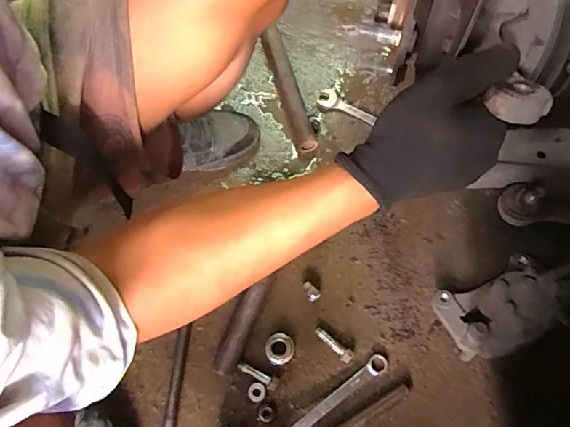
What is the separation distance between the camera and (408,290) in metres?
0.656

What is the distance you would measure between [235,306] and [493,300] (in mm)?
335

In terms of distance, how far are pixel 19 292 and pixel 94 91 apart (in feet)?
0.711

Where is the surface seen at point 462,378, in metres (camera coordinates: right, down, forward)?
(0.242, 0.226, 0.610)

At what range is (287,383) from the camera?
0.614m

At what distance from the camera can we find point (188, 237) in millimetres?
315

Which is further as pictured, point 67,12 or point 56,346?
point 67,12

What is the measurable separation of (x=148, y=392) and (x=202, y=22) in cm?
49.3

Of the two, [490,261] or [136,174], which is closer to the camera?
[136,174]

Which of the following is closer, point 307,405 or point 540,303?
point 540,303

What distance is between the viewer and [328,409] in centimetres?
59.6

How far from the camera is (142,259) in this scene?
31.4 cm

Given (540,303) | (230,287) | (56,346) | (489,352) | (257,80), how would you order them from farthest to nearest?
(257,80)
(489,352)
(540,303)
(230,287)
(56,346)

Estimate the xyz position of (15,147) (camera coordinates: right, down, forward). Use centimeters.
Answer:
(-17.6, -4.4, 29.2)

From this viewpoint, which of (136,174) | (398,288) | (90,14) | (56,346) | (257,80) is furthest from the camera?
(257,80)

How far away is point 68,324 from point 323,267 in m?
0.452

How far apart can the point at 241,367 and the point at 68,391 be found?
0.371 m

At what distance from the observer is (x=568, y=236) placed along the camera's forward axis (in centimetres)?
66.0

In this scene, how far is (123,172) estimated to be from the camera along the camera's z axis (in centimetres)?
45.7

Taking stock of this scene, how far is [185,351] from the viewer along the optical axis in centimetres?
62.3

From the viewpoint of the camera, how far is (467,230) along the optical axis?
682 mm

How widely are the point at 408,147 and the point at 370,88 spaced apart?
0.516 m

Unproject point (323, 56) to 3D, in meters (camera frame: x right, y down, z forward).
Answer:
(0.071, -0.288, 0.816)
